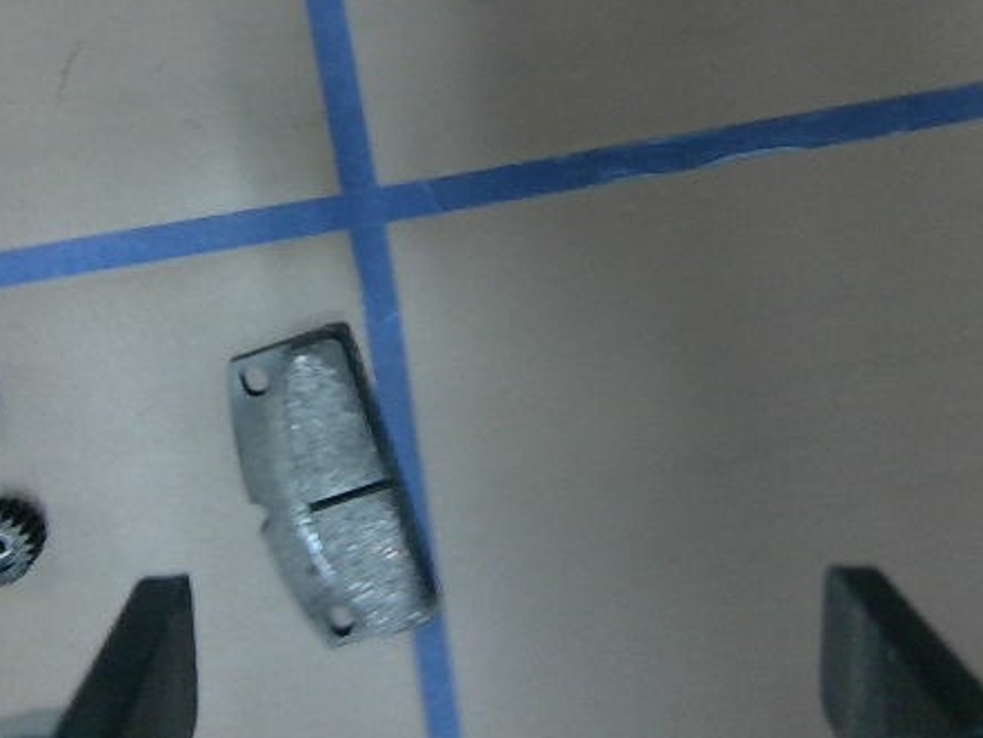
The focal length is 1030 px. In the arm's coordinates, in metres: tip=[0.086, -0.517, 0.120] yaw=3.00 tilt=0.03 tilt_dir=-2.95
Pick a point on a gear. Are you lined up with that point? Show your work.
Gear: pixel (3, 536)
Spot straight below the gripper: (456, 382)
Offset right in the picture ≈ -0.125 m
Offset up in the picture ≈ -0.038 m
Picture right, in the arm's axes = (cos(yaw), sin(yaw)) = (cos(3.00), sin(3.00)) = (-0.990, 0.141)
Picture up, in the arm's axes = (-sin(yaw), cos(yaw)) = (-0.141, -0.990)
Move = offset right × picture right + offset up × picture up = -0.125 × (-0.990, 0.141) + (-0.038) × (-0.141, -0.990) = (0.129, 0.020) m
Target = tip + move = (0.086, -0.517) + (0.129, 0.020) = (0.215, -0.497) m
Length of the move = √(0.129² + 0.020²) = 0.131 m
Lined up (within 0.02 m)? 0.131 ≥ 0.02, so no
